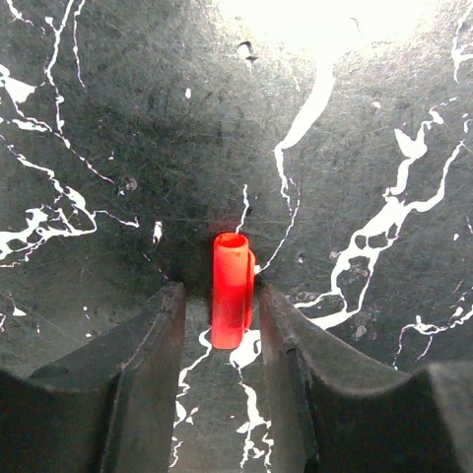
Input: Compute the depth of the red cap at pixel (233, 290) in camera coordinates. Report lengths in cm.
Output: The depth is 13.9 cm.
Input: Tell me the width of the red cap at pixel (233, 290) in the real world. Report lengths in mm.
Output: I'd put it at 13 mm.
